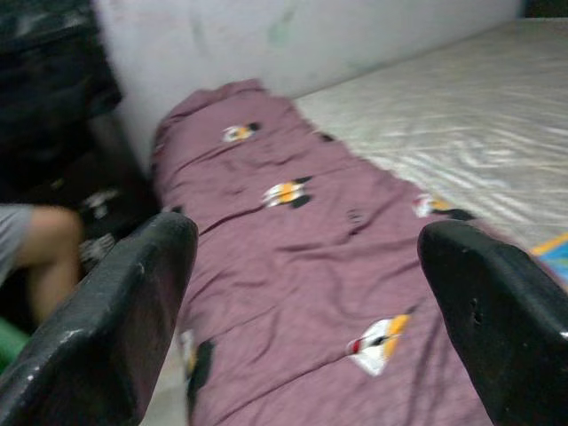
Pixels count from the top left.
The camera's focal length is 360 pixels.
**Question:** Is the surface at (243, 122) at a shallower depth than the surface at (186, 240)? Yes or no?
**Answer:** No

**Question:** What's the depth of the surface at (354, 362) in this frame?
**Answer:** About 416 mm

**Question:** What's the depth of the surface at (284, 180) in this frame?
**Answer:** About 867 mm

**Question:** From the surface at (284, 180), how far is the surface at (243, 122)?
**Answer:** About 447 mm

